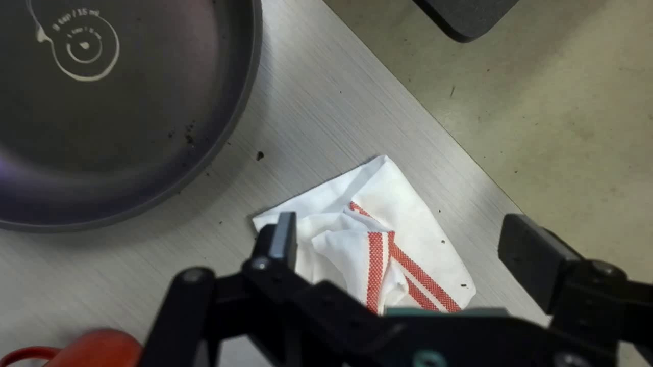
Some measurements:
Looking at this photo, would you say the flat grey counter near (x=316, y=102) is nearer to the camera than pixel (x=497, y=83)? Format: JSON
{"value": true}
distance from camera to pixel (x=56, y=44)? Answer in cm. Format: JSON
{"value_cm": 32.2}
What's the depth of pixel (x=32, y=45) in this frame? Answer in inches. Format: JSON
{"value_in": 12.6}
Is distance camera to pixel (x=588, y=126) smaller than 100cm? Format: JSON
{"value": false}
